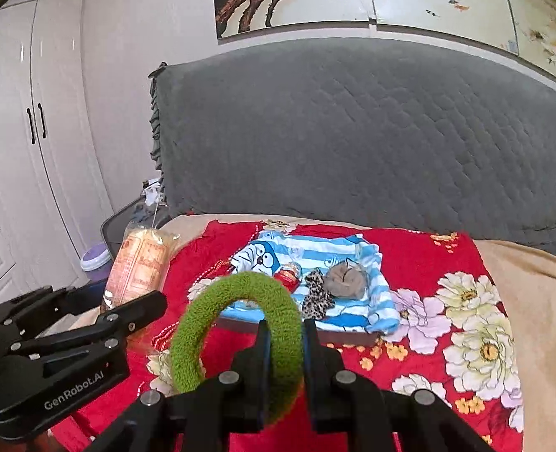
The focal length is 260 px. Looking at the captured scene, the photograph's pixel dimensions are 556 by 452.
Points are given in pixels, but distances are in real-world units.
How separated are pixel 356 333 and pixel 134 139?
1.482 m

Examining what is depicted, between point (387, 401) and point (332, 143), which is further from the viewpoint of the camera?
point (332, 143)

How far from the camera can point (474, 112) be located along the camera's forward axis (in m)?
0.546

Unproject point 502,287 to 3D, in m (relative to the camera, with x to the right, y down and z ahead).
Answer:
(0.539, 0.125, 0.428)

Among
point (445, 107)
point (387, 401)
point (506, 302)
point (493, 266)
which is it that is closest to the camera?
point (387, 401)

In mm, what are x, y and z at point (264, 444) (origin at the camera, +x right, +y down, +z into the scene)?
(-22, 287, 250)

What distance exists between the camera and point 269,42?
74.3 cm

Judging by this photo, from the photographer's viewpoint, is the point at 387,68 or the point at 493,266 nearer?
the point at 493,266

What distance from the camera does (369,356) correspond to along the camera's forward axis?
358mm

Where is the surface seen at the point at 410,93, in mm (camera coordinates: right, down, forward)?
(374, -400, 605)

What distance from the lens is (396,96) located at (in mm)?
622

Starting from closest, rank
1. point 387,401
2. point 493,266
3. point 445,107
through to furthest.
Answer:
point 387,401
point 493,266
point 445,107

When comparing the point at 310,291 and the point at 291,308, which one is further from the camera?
the point at 310,291

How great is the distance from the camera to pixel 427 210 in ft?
2.295

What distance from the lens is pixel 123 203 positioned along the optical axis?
149.8 cm

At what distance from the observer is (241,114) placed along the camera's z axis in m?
0.784

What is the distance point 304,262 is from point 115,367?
0.526m

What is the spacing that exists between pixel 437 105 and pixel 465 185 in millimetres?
257

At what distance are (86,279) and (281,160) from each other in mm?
1437

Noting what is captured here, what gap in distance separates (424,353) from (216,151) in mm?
833

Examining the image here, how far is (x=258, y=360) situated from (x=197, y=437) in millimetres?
41

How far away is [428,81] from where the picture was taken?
57.1cm

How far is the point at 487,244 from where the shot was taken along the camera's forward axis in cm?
61.2
